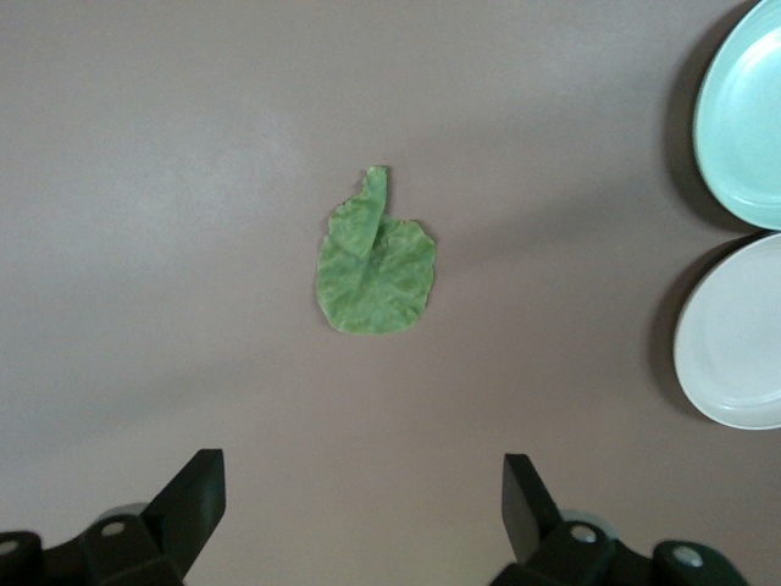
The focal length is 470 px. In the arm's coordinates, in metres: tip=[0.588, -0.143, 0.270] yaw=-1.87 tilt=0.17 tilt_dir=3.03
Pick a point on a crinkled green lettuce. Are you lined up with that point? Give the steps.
Crinkled green lettuce: pixel (375, 263)
Where the gripper would land: (372, 291)
Offset right in the image ≈ 0.003 m
Offset up in the image ≈ 0.026 m
Image right, in the arm's axes = (cos(yaw), sin(yaw)) = (cos(-1.87), sin(-1.87)) = (-0.295, -0.956)
Image up, in the arm's axes = (-sin(yaw), cos(yaw)) = (0.956, -0.295)
Move = offset right · image right + offset up · image up = 0.003 · (-0.295, -0.956) + 0.026 · (0.956, -0.295) = (0.024, -0.011) m
Goal = tip + move = (0.588, -0.143) + (0.024, -0.011) = (0.612, -0.154) m
Length of the move = √(0.024² + (-0.011)²) = 0.026 m
Lined up (within 0.02 m)? 0.026 ≥ 0.02, so no
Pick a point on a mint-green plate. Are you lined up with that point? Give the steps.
Mint-green plate: pixel (738, 103)
Where the gripper would land: (372, 291)
Offset right in the image ≈ 0.309 m
Offset up in the image ≈ 0.156 m
Image right, in the arm's axes = (cos(yaw), sin(yaw)) = (cos(-1.87), sin(-1.87)) = (-0.295, -0.956)
Image up, in the arm's axes = (-sin(yaw), cos(yaw)) = (0.956, -0.295)
Move = offset right · image right + offset up · image up = 0.309 · (-0.295, -0.956) + 0.156 · (0.956, -0.295) = (0.058, -0.341) m
Goal = tip + move = (0.588, -0.143) + (0.058, -0.341) = (0.646, -0.484) m
Length of the move = √(0.058² + (-0.341)²) = 0.346 m
Lined up (within 0.02 m)? 0.346 ≥ 0.02, so no
